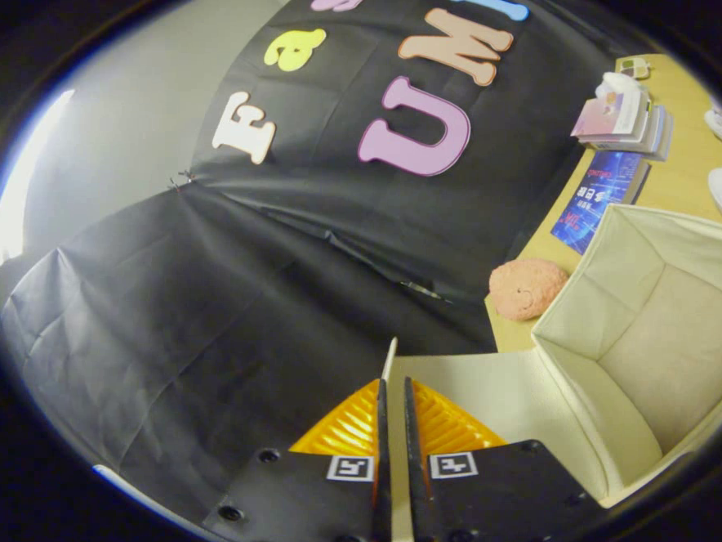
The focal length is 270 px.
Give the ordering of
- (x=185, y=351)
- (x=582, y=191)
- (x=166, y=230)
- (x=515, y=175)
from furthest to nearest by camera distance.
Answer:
(x=166, y=230) → (x=515, y=175) → (x=185, y=351) → (x=582, y=191)

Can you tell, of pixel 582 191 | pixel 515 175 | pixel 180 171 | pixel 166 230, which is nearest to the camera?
pixel 582 191

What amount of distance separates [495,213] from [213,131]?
115.2 cm

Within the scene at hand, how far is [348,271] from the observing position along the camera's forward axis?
33.21 inches

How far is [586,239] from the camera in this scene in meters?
0.367

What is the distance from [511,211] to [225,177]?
1.081m

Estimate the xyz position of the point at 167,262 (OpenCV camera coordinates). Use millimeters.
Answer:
(-620, -35, 688)

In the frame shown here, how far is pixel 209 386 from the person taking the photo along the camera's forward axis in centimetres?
49.5

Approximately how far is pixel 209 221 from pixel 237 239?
0.527 ft

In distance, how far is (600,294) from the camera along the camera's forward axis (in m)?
0.228

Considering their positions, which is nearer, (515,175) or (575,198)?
(575,198)

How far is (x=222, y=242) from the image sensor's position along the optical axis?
80.5 centimetres

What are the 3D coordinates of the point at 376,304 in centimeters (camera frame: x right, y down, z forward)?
(4.6, 11.4, 78.9)

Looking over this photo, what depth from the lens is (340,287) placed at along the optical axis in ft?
2.650

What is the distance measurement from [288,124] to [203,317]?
744 mm

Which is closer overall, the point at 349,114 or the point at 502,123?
the point at 502,123

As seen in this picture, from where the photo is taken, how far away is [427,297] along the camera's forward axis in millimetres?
845

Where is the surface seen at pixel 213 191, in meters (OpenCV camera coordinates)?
(-0.638, -0.385, 0.977)

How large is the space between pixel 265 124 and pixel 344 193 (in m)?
0.439

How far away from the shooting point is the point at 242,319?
642mm

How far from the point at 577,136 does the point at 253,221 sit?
104.5 cm

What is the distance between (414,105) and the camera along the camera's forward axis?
643 millimetres

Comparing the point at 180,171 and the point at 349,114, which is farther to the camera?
the point at 180,171
